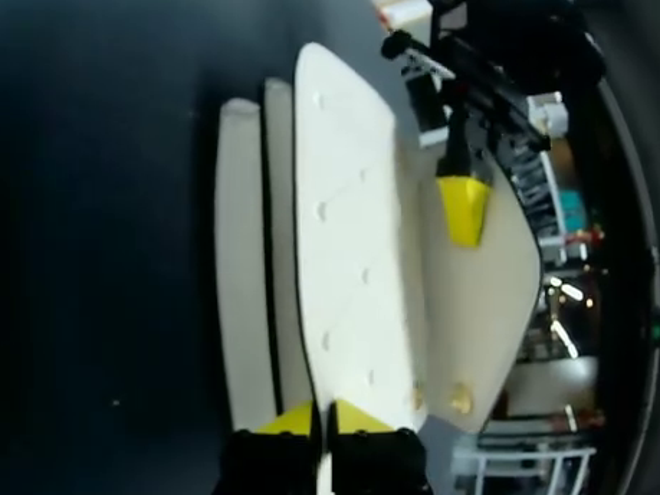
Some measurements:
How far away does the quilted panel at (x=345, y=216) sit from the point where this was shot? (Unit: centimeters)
12.7 centimeters
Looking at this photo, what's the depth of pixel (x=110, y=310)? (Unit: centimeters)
8.4 centimeters
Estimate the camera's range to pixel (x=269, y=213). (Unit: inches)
5.8 inches
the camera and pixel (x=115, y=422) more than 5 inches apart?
nope
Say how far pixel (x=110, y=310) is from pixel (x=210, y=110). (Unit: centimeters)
11.0 centimeters
